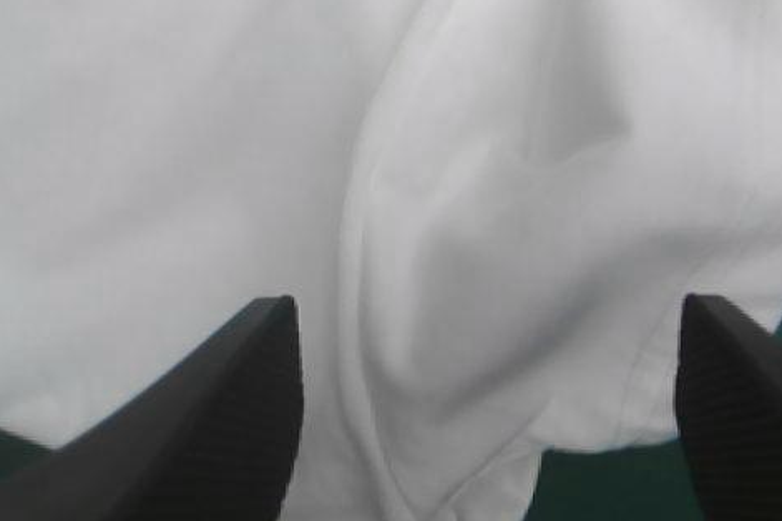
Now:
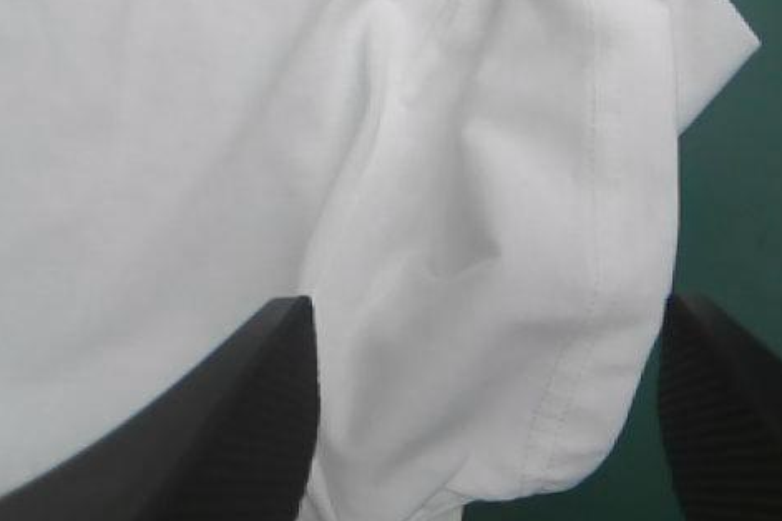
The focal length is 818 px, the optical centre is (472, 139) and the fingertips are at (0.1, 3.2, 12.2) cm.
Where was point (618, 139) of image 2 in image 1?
out of view
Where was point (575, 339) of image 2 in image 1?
[712, 256]
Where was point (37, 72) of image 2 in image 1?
out of view
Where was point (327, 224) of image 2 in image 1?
[393, 89]
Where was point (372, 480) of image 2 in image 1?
[433, 419]
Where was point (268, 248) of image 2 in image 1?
[317, 117]
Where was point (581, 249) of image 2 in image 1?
[738, 132]
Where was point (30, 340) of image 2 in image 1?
[34, 222]
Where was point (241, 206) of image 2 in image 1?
[286, 62]
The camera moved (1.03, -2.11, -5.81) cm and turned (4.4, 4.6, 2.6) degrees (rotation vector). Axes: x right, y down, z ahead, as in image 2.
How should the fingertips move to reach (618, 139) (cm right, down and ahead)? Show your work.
Same point in image 1: out of view, so can't triangulate
Depth by eye ≈ 22.6 cm
Right of the camera = (x - centre x) × depth / focal length = (618 - 472) × 22.6 / 818 = 4.0 cm
Down from the camera = (y - centre y) × depth / focal length = (139 - 139) × 22.6 / 818 = 0.0 cm
From the fingertips = (right, down, depth) - fingertips = (4.0, 0.0, 22.6) - (0.1, 3.2, 12.2) = (3.9, -3.2, 10.4) cm
If I closed now, would that point be between the fingertips? no
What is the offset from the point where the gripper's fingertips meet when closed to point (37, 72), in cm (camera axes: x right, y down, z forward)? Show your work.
Same point in image 1: out of view, so can't triangulate
Depth by eye ≈ 24.5 cm
Right of the camera = (x - centre x) × depth / focal length = (37 - 472) × 24.5 / 818 = -13.0 cm
Down from the camera = (y - centre y) × depth / focal length = (72 - 139) × 24.5 / 818 = -2.0 cm
From the fingertips = (right, down, depth) - fingertips = (-13.0, -2.0, 24.5) - (0.1, 3.2, 12.2) = (-13.1, -5.2, 12.3) cm
If I closed now, would that point be between the fingertips? no
